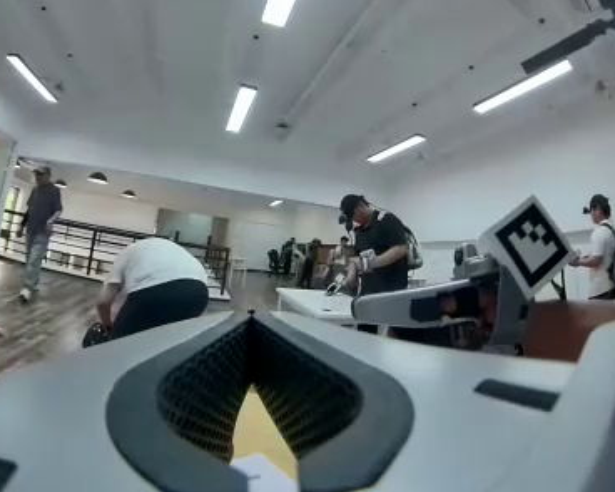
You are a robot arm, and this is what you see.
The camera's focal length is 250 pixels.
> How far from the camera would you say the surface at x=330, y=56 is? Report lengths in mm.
About 2818 mm
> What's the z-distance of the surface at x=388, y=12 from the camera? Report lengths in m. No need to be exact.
About 2.01 m
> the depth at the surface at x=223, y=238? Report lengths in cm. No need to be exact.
About 566 cm
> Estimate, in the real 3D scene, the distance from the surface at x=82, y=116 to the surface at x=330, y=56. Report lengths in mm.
About 4795 mm
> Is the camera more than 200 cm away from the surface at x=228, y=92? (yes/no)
Yes
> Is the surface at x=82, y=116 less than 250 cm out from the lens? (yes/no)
No
